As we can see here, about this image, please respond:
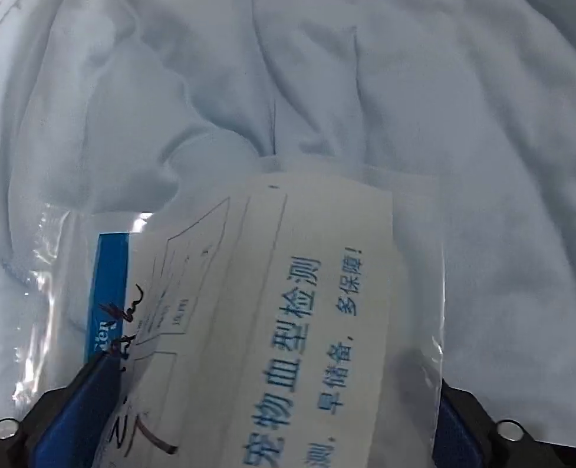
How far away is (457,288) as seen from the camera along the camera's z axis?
0.335ft

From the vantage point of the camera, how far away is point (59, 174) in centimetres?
10.9

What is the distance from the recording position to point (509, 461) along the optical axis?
0.187 feet

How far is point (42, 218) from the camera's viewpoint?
105mm

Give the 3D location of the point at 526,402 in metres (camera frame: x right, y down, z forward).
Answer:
(0.074, 0.049, 0.085)

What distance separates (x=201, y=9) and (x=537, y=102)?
13.2cm

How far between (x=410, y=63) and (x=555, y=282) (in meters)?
0.089

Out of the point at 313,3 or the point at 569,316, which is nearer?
the point at 569,316

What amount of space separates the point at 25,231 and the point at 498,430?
153 mm

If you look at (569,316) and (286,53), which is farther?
(286,53)

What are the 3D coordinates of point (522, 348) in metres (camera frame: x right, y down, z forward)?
(0.073, 0.033, 0.092)

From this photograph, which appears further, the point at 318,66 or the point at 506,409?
the point at 318,66

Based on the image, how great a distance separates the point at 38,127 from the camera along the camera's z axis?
11.3cm

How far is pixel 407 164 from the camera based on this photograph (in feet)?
0.375

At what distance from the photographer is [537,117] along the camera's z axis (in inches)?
3.92

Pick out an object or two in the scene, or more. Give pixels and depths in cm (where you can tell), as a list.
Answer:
- printed paper label [259, 353]
- duvet [501, 158]: 10.4 cm

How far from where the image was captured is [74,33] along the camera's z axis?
12.3cm

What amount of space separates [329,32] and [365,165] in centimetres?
5.6
